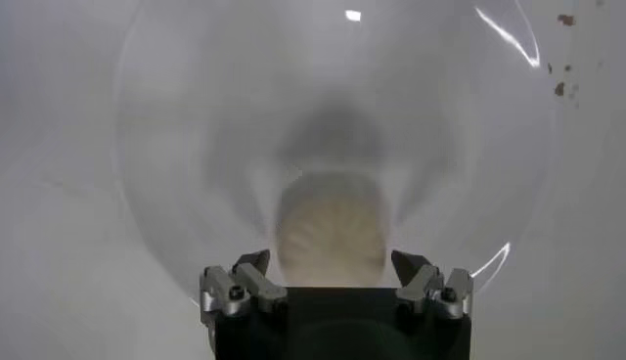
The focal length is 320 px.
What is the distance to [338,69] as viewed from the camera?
0.244 m

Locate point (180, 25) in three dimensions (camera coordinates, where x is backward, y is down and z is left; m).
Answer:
(-0.219, -0.107, 0.094)

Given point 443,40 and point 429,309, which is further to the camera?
point 443,40

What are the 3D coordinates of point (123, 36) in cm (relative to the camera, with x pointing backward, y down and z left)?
(-23.2, -10.6, 14.1)

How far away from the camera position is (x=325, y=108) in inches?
9.70

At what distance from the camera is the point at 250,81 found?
0.782 feet

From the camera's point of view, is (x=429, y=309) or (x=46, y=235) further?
(x=46, y=235)

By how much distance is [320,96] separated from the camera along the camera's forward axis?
0.245 m

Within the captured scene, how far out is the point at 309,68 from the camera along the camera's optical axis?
0.794 ft

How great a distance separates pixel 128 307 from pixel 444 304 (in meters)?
0.234

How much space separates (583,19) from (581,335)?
0.275 m

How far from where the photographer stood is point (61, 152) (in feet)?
0.770

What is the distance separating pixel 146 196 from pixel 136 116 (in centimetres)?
5.6

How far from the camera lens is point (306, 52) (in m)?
0.240

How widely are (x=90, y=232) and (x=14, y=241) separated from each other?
0.054 m

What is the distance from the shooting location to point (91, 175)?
0.238 metres

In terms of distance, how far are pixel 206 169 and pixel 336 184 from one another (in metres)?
0.100

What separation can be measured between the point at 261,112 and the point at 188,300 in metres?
0.159

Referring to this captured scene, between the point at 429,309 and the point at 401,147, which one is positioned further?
the point at 401,147

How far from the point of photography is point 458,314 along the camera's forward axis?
0.478 ft

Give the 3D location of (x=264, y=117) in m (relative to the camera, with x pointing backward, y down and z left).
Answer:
(-0.243, -0.048, 0.039)
